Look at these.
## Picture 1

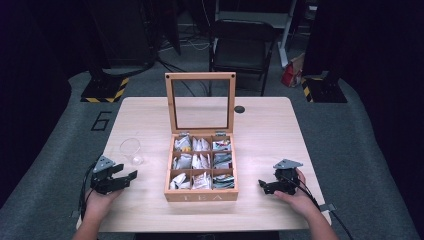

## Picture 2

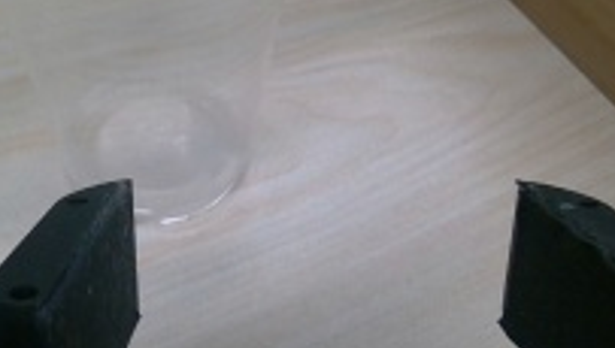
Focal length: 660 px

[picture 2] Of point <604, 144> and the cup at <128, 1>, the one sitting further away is point <604, 144>.
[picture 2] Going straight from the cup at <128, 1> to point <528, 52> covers 15.6 cm.
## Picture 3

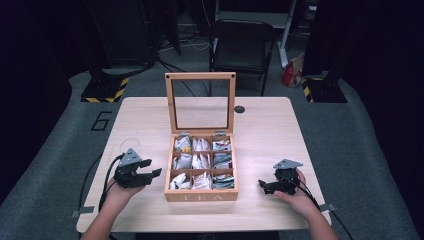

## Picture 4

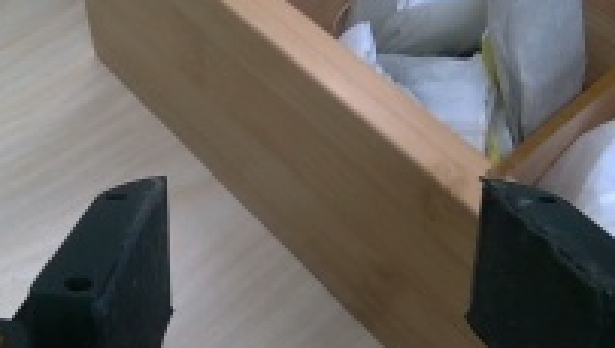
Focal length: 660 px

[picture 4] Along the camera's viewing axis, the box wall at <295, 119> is 16.1 cm out.
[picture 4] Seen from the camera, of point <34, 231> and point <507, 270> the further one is point <34, 231>.
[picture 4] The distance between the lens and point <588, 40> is 18.1 cm.
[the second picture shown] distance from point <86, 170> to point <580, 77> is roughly 15.5 cm
